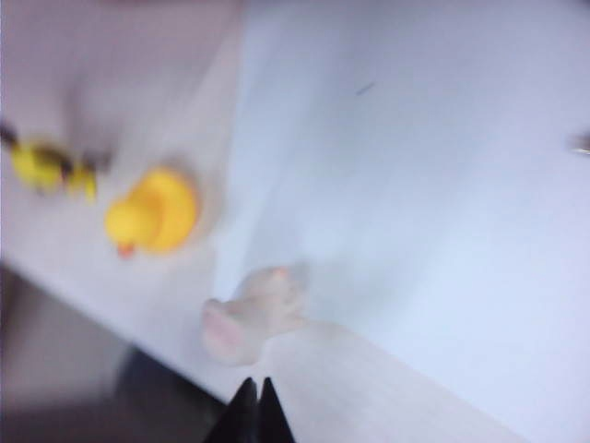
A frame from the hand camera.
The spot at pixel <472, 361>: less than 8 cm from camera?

No.

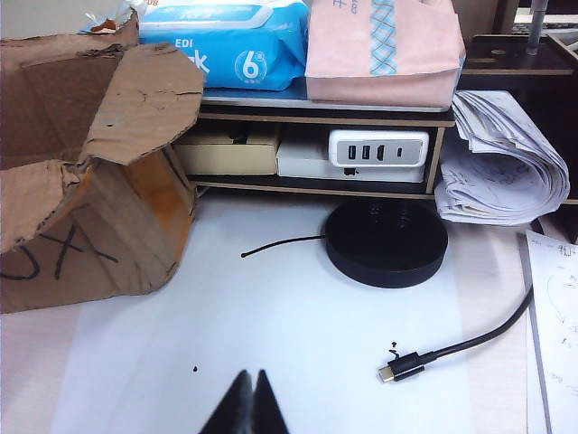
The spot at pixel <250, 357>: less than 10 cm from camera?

No.

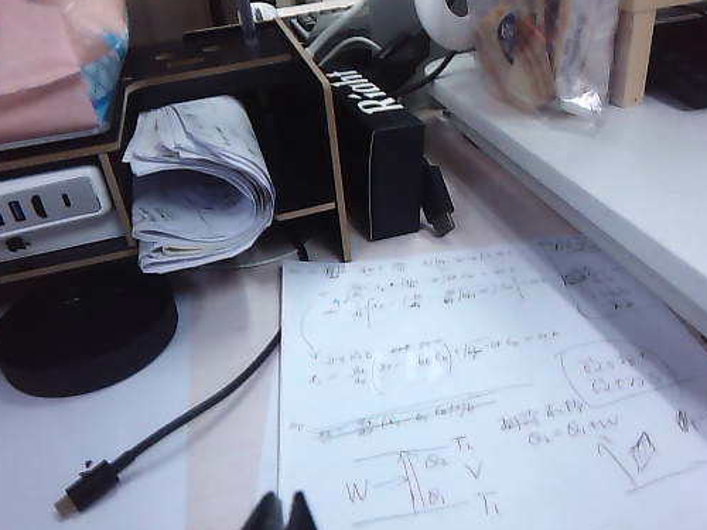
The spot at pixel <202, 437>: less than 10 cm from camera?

No.

